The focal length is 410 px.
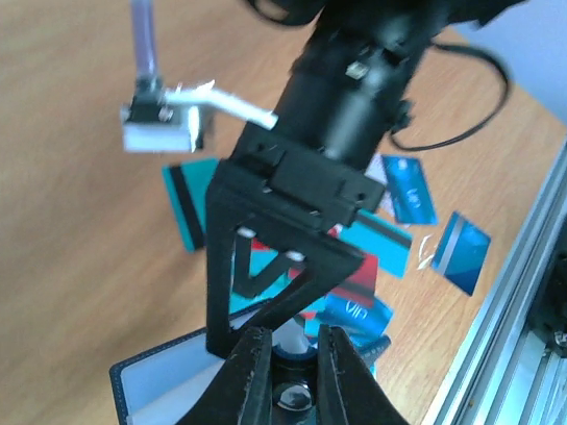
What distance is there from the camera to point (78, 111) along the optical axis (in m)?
0.369

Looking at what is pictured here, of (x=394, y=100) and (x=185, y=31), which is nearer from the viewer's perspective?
(x=394, y=100)

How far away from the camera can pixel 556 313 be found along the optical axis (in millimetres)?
422

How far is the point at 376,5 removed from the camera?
17.3cm

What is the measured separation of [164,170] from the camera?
369 mm

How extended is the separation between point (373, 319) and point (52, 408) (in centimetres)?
25.4

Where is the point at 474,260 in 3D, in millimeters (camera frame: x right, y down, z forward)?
(206, 52, 435)

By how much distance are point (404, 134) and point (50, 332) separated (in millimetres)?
408

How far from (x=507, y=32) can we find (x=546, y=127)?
0.160 metres

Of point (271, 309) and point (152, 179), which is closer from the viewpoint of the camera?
point (271, 309)

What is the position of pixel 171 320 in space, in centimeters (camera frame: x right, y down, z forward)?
(-8.6, 8.3, 31.7)

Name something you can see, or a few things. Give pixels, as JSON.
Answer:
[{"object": "holder", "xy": [159, 395]}]

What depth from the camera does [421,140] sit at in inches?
19.33

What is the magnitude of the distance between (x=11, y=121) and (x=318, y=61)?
29.6 cm

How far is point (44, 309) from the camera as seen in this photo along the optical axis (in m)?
0.294

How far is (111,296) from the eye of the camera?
0.312 m

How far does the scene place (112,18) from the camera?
426mm
